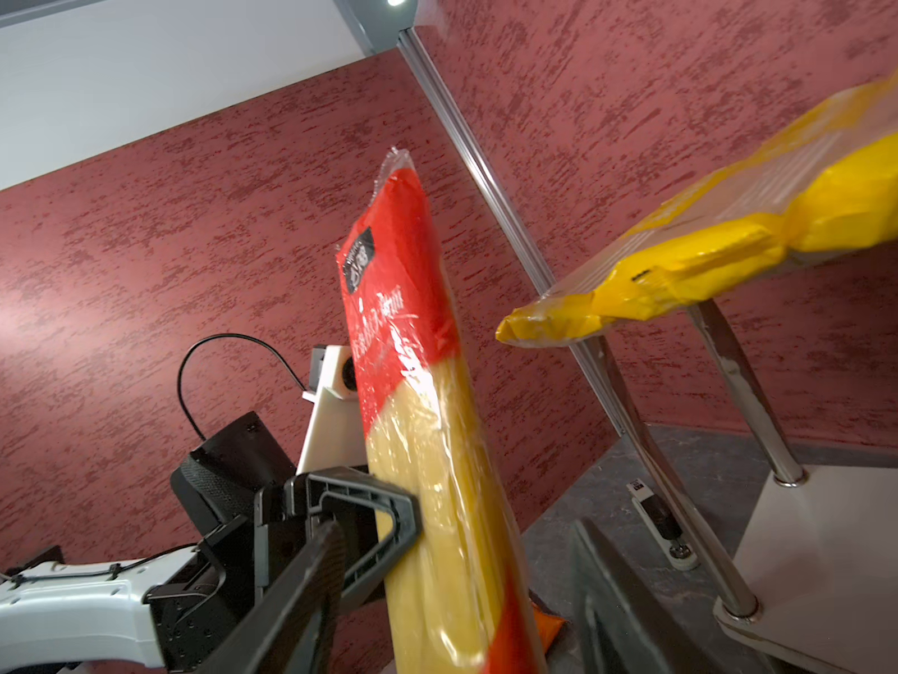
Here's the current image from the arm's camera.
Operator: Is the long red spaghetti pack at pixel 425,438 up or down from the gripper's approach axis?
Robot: down
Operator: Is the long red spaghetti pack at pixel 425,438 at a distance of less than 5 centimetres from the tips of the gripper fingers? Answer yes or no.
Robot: no
